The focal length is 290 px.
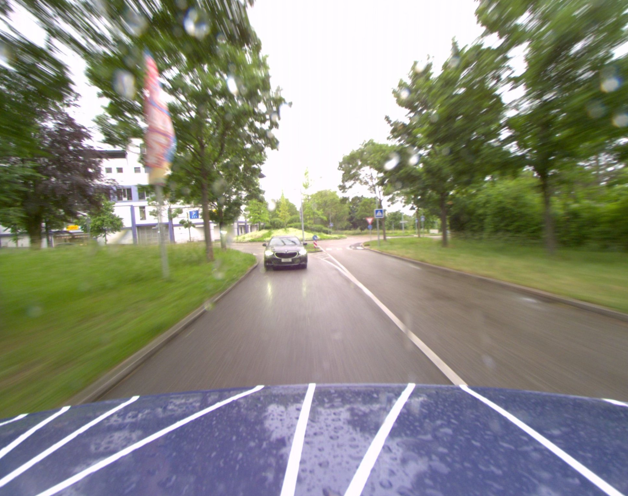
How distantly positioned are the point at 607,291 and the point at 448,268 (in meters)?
4.85

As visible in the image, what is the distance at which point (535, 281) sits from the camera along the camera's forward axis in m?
7.51

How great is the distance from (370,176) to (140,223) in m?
49.1

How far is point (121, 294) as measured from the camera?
728cm

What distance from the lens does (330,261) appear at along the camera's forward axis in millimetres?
16330

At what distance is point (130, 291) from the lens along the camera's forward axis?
757 cm

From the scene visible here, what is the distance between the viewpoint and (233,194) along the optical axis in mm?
24026

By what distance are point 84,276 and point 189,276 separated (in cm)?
293

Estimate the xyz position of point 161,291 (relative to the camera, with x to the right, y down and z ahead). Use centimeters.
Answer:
(-401, 112, 777)

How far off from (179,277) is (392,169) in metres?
14.0

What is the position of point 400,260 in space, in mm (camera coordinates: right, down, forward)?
(4545, 645, 15584)

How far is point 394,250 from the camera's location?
1964 cm

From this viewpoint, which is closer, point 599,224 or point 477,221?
point 599,224

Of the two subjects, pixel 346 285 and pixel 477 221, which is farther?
pixel 477 221

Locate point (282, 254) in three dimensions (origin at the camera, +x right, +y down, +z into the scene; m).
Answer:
(-1.29, 0.24, 12.27)

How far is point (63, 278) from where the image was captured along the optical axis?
8.42 m

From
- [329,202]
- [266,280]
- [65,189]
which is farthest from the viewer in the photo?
[329,202]

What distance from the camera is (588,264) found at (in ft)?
31.0

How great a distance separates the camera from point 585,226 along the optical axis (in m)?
16.3

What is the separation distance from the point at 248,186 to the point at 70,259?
15.0 meters

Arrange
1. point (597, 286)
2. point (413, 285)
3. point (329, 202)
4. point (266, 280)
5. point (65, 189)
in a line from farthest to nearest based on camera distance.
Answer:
point (329, 202), point (65, 189), point (266, 280), point (413, 285), point (597, 286)

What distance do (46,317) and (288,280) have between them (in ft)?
21.3

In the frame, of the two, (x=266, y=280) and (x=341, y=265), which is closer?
(x=266, y=280)
